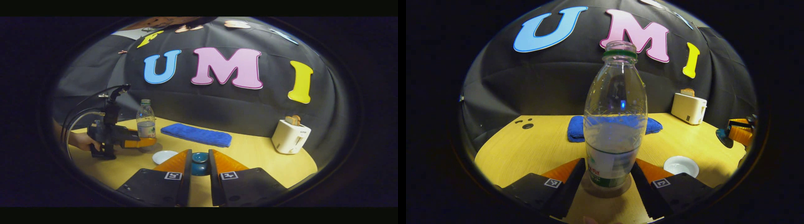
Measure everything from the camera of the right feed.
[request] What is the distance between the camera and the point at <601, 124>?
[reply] Looking through the camera, the point at <601, 124> is about 79 mm away.
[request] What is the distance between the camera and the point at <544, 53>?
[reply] Looking through the camera, the point at <544, 53> is about 246 mm away.
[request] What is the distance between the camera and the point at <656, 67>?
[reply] Looking through the camera, the point at <656, 67> is about 363 mm away.
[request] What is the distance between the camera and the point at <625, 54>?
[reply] Looking through the camera, the point at <625, 54> is about 69 mm away.
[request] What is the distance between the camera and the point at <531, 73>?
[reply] Looking through the camera, the point at <531, 73> is about 278 mm away.
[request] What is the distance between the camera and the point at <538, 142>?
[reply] Looking through the camera, the point at <538, 142> is about 240 mm away.
